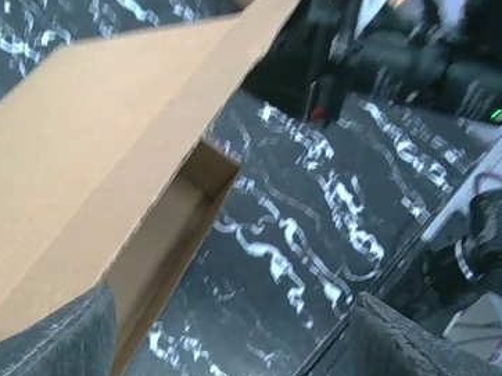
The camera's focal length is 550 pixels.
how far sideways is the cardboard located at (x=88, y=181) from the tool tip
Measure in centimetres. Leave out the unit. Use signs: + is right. -7
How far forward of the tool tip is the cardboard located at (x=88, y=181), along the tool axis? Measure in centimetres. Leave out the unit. 11
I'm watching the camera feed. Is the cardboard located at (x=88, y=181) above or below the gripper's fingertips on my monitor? above
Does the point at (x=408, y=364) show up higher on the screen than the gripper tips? no
